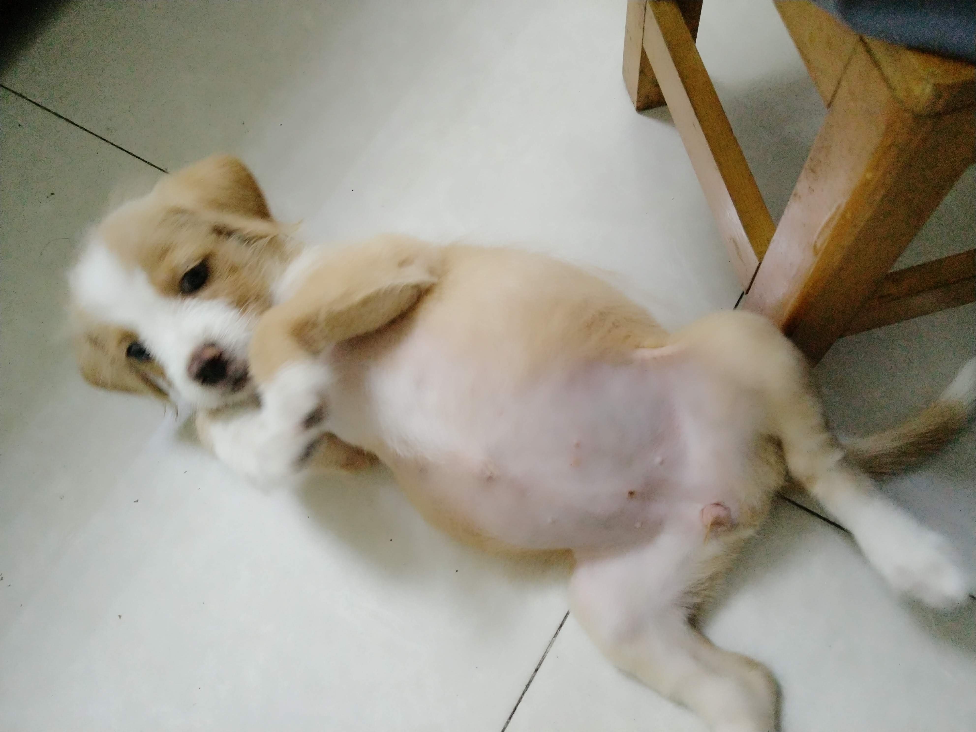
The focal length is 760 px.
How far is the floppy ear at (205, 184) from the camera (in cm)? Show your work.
Opposite edges: (153, 192), (271, 215)
True size ≈ 7.9 cm
Size in pixels = √((271 - 153)² + (215 - 192)²) = 120 px
Distance = focal length × true size / size in pixels = 760 × 7.9 / 120 = 50.0 cm
